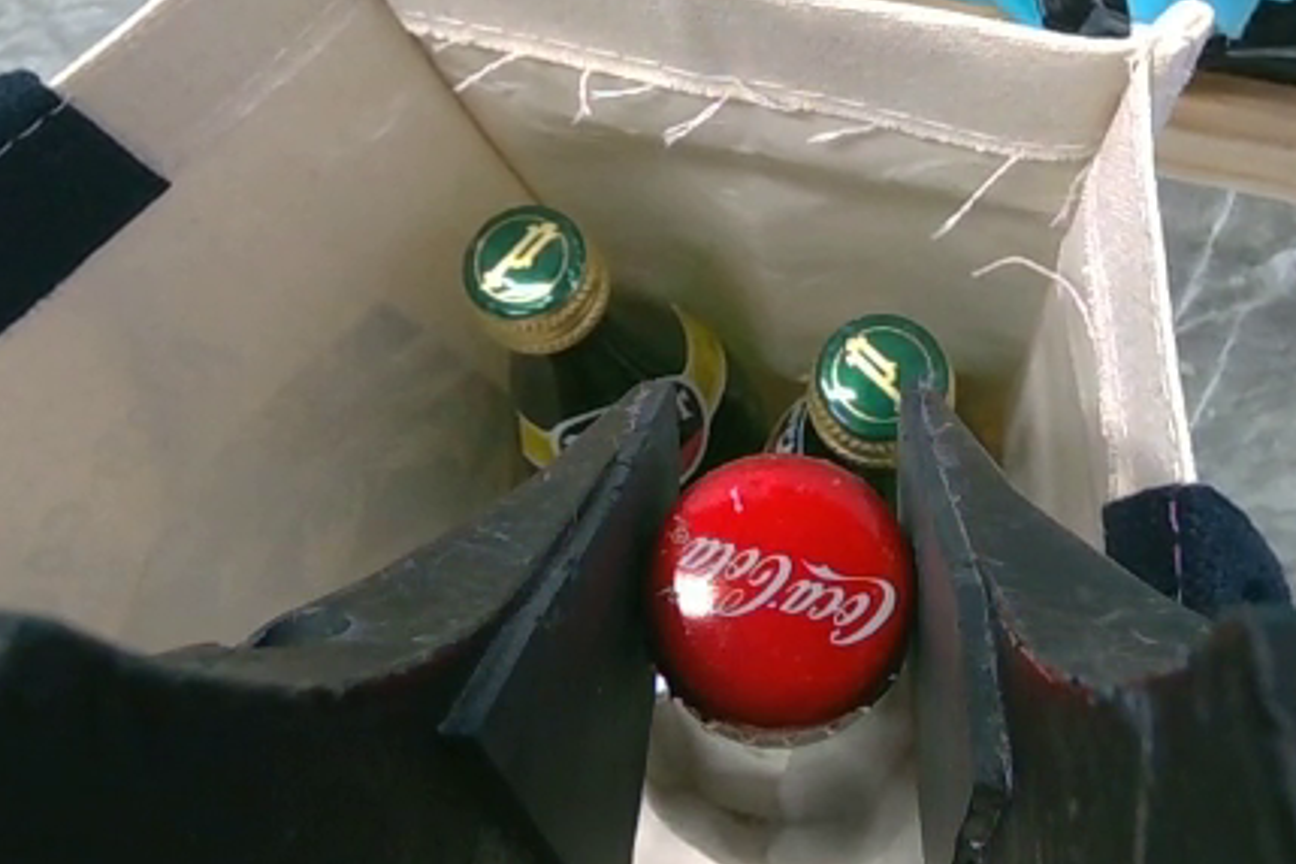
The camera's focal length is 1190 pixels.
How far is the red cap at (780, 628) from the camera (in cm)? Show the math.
Physical size ≈ 2.6 cm
Opposite edges: (780, 457), (780, 729)
Size in pixels = 729 - 457 = 272 px
Depth = focal length × physical size / size in pixels = 1190 × 2.6 / 272 = 11.4 cm
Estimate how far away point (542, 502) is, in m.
0.103
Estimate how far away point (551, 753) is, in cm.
7.3
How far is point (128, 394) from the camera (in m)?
0.197
